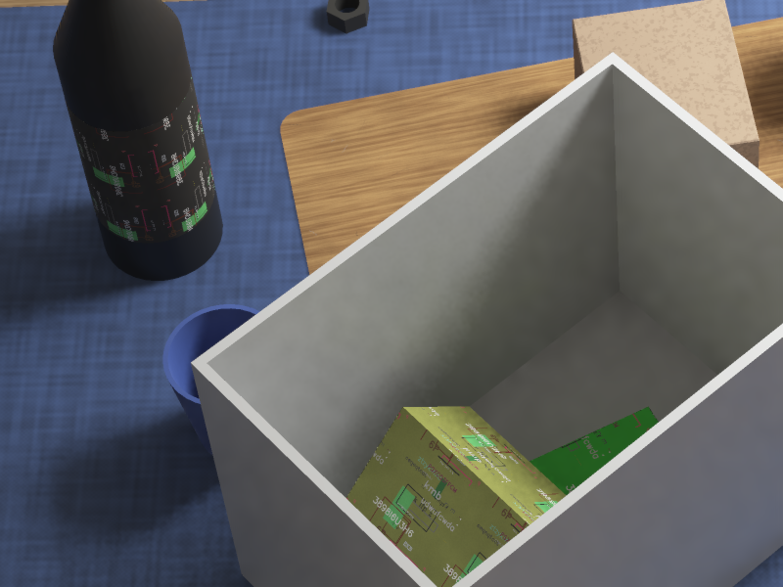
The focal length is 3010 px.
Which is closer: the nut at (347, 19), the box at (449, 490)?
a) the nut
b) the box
b) the box
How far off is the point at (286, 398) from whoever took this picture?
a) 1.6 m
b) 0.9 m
a) 1.6 m
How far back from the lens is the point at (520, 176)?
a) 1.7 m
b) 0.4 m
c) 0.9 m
a) 1.7 m
